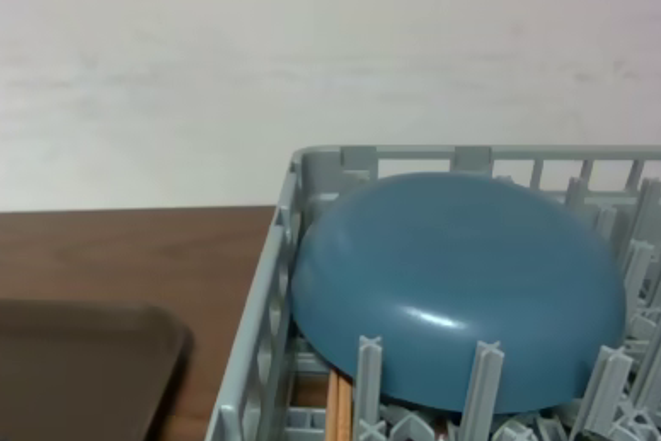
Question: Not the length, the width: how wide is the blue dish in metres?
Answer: 0.180

